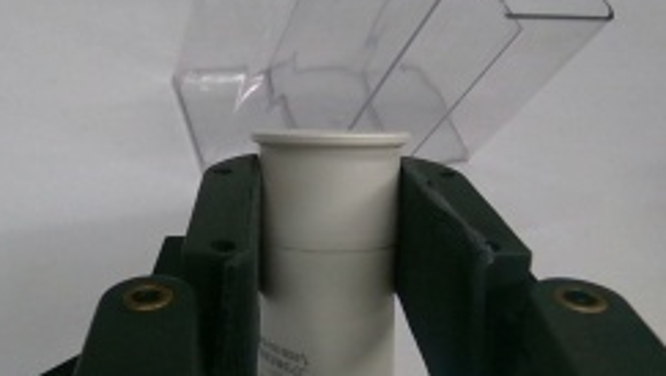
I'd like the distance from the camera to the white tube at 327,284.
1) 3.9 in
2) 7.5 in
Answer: 1) 3.9 in
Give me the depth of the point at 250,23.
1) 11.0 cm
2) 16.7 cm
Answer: 2) 16.7 cm
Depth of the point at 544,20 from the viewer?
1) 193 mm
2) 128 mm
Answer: 1) 193 mm
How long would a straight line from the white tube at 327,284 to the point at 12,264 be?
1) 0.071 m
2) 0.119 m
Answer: 2) 0.119 m
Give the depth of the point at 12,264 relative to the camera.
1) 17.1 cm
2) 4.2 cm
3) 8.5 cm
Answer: 1) 17.1 cm
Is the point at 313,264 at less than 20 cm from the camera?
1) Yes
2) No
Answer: 1) Yes
